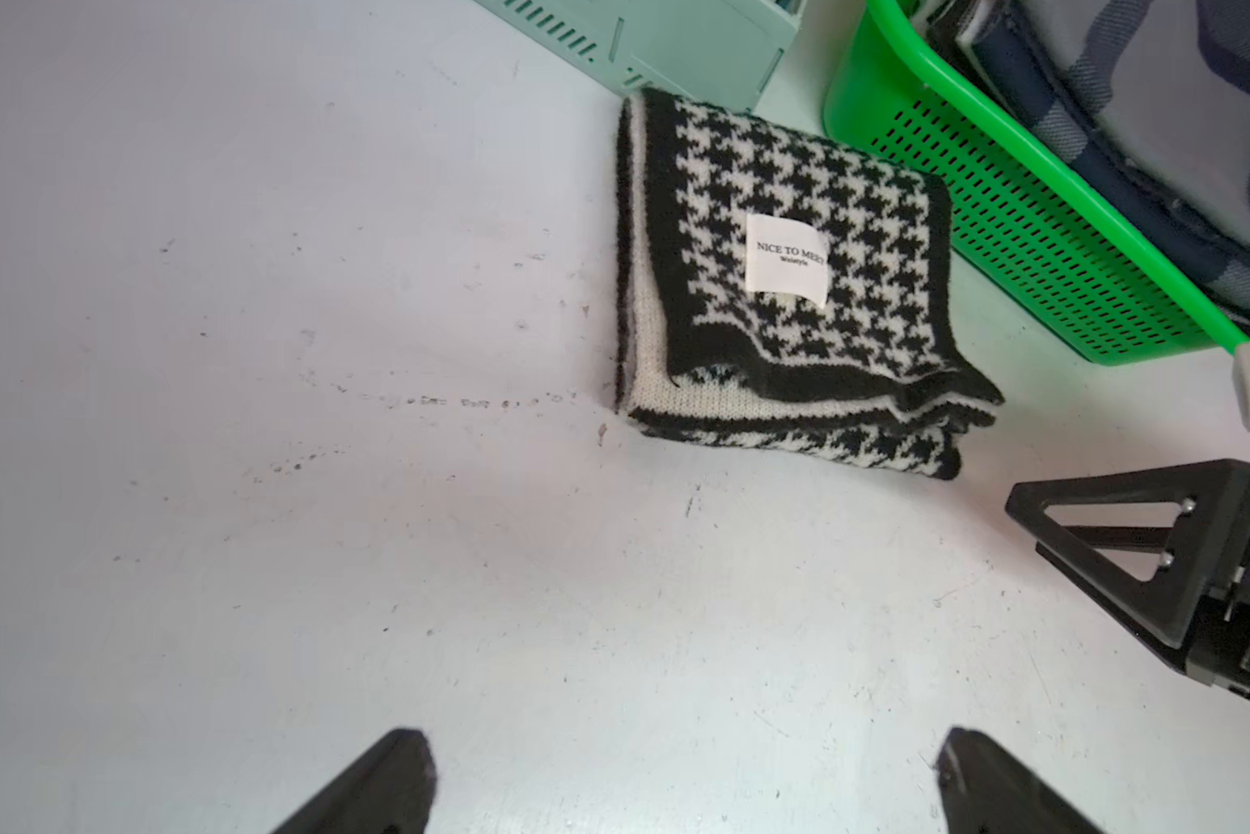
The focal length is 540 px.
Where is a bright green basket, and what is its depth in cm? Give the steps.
Pixel: (1044, 235)
Edge pixels: (855, 34), (1148, 358)
Size in the image = √((1148 − 855)² + (358 − 34)²) = 437 px
Real size ≈ 29.8 cm
Distance = focal length × real size / size in the image = 540 × 29.8 / 437 = 36.8 cm
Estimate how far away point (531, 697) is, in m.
0.230
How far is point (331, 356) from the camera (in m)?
0.234
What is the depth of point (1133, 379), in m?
0.453
